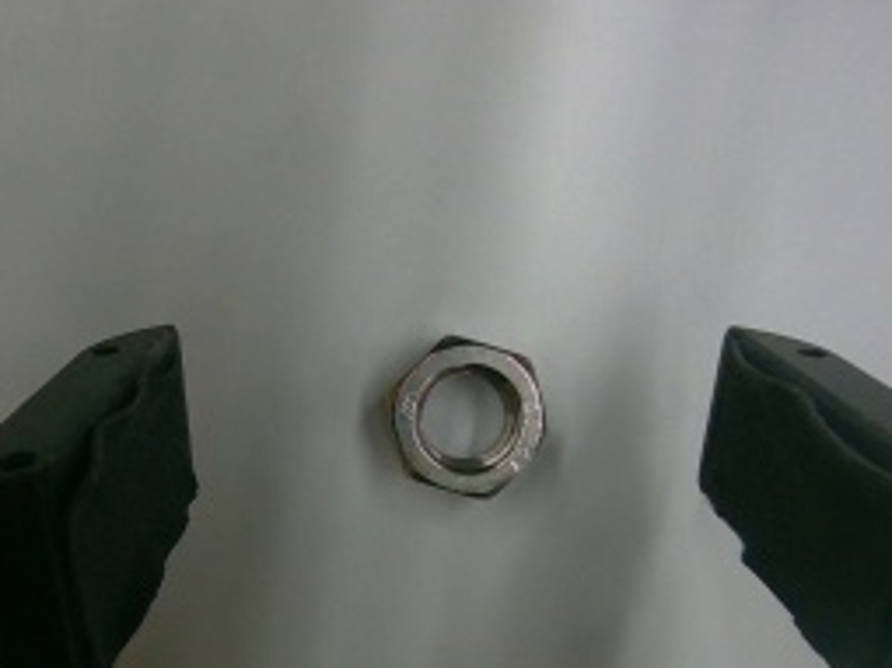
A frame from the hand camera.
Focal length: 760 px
Verify: width of the small steel hex nut located at (477, 473) > 5 centimeters?
Answer:
no
